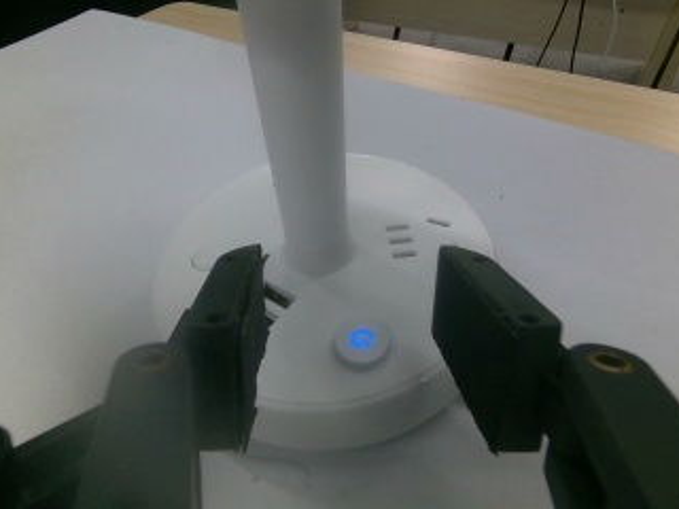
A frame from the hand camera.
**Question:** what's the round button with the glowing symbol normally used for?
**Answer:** it's normally used to turn the device on and off.

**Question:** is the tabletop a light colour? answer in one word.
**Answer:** yes

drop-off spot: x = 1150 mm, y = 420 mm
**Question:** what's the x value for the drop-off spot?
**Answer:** the x value for the drop-off spot is 1150 mm.

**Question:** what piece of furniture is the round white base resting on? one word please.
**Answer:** table

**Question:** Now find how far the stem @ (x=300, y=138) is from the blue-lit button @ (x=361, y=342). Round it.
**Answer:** about 0.06 m

